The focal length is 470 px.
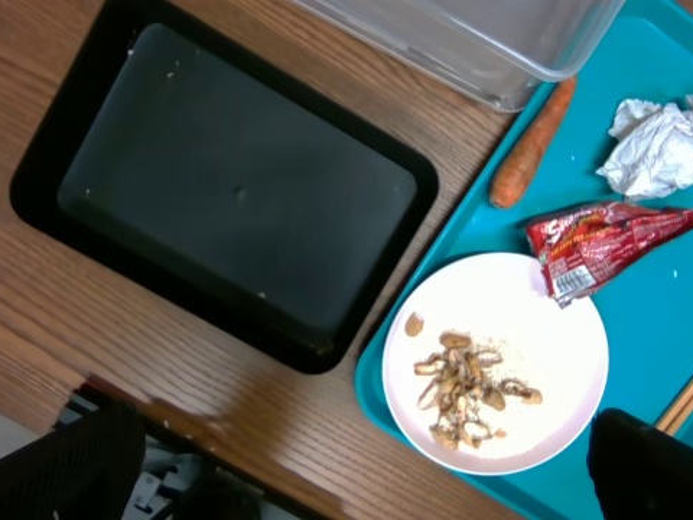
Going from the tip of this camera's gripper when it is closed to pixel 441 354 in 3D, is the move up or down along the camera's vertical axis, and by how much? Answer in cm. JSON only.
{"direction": "down", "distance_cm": 4.4}

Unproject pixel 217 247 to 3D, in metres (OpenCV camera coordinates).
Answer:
(-0.103, -0.010, 0.381)

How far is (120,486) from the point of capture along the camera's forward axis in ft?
0.29

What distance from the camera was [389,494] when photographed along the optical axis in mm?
406

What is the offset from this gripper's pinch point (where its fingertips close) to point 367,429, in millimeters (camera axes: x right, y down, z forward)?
(15, 111, 304)

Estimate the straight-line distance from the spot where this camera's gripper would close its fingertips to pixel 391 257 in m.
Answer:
0.29

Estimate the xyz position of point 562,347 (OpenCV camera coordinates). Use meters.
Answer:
(0.180, 0.073, 0.382)

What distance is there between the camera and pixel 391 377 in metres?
0.38

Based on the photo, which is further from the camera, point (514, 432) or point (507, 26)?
point (514, 432)

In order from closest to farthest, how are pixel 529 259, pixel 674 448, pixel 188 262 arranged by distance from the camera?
pixel 674 448
pixel 529 259
pixel 188 262

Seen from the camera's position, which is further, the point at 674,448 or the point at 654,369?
the point at 654,369

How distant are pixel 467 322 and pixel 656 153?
0.625 ft

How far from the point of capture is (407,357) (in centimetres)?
38.6

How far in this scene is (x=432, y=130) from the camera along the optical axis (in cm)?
37.6

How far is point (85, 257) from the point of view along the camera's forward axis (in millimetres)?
380

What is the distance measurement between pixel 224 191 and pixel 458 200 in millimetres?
188

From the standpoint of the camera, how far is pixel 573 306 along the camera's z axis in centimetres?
37.1

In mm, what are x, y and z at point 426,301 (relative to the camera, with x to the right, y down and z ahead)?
(66, 33, 380)

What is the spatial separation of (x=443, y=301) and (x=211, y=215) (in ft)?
0.65

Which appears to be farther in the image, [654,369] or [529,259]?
[654,369]

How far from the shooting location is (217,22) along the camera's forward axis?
36.4 cm

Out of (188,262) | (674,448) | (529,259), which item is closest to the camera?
(674,448)

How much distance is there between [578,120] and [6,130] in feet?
1.48

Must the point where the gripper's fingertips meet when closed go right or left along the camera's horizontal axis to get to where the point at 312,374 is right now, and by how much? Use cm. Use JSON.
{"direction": "left", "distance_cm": 3.1}

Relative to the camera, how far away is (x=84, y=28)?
0.36m

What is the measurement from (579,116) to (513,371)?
216 mm

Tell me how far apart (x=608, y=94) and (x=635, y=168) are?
0.231 ft
